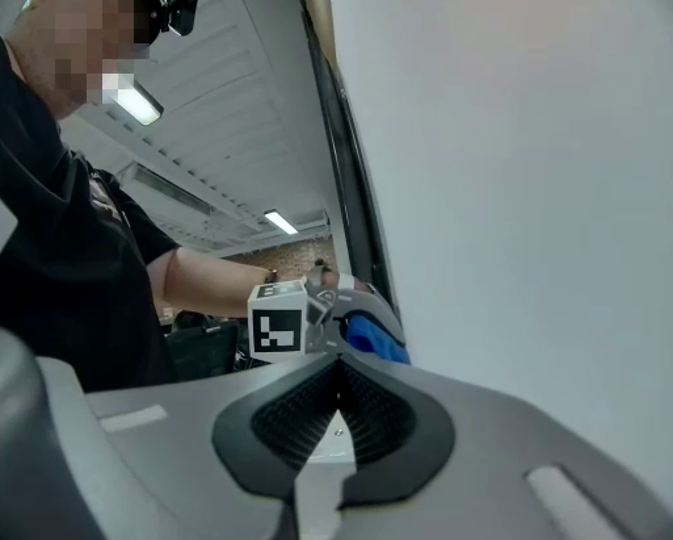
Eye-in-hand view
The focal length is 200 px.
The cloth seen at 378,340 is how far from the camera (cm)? 23.5 cm
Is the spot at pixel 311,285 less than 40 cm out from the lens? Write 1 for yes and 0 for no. 1
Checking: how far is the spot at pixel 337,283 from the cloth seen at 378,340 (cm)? 8.8 cm
